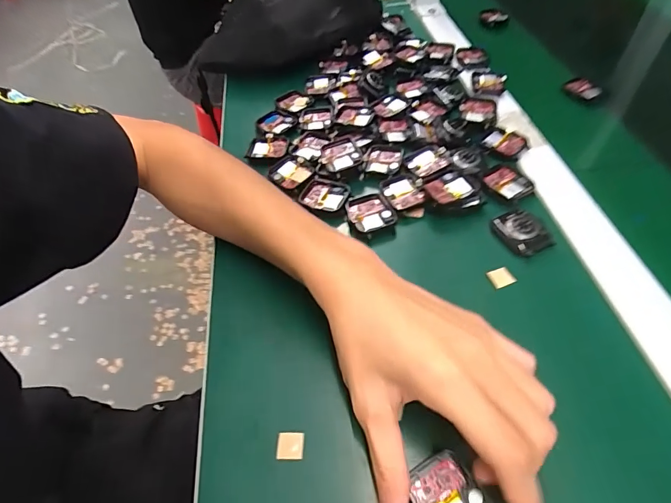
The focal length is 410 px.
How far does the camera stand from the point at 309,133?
44.0cm

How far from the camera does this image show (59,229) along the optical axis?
283mm

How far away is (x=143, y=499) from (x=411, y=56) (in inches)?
21.86

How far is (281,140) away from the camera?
1.441 ft

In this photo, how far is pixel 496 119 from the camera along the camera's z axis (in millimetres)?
425

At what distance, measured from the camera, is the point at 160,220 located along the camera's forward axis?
4.697ft

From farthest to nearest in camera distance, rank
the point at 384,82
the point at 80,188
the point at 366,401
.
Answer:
the point at 384,82 → the point at 80,188 → the point at 366,401

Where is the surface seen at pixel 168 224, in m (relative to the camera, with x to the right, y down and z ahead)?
(-0.590, -0.097, 1.431)

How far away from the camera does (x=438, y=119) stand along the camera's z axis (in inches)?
16.85

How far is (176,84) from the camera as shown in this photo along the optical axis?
1.043 metres

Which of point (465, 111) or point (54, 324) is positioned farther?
point (54, 324)

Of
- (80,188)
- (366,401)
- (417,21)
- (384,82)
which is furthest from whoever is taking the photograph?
(417,21)

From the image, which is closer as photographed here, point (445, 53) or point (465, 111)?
point (465, 111)

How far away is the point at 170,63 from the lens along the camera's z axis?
1.008 metres

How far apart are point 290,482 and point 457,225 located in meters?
0.242

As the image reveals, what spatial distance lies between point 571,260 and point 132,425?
0.437 meters

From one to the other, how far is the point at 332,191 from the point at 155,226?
3.983ft

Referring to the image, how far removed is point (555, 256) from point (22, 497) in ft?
1.509

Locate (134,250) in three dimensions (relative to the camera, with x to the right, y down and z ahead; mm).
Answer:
(-672, -4, 1358)

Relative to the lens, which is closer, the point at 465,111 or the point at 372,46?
the point at 465,111

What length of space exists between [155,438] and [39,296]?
1095mm

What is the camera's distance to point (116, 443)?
38.6 cm

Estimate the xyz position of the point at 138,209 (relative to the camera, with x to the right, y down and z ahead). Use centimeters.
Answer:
(-73.8, -15.8, 152.4)
